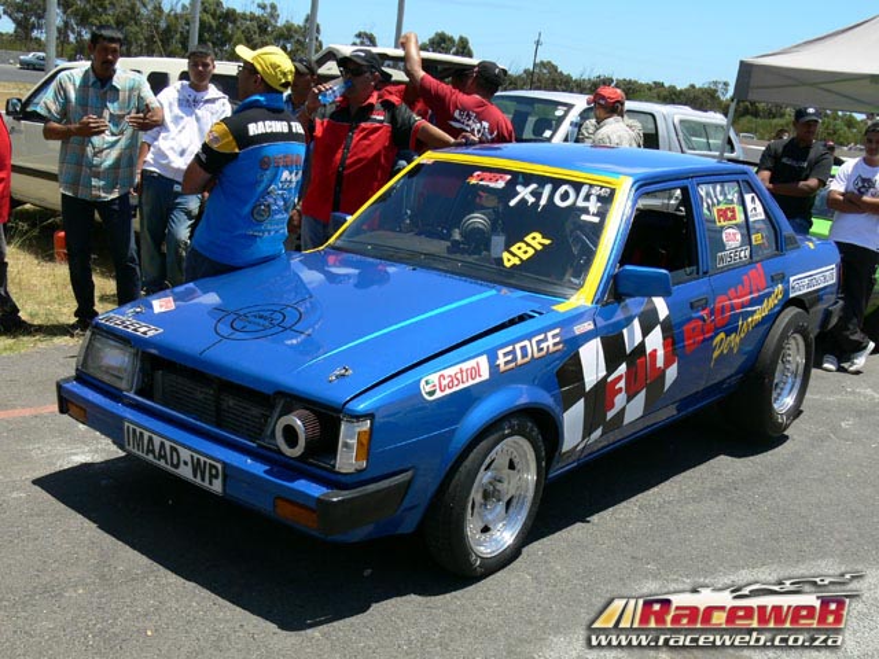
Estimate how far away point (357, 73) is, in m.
5.136
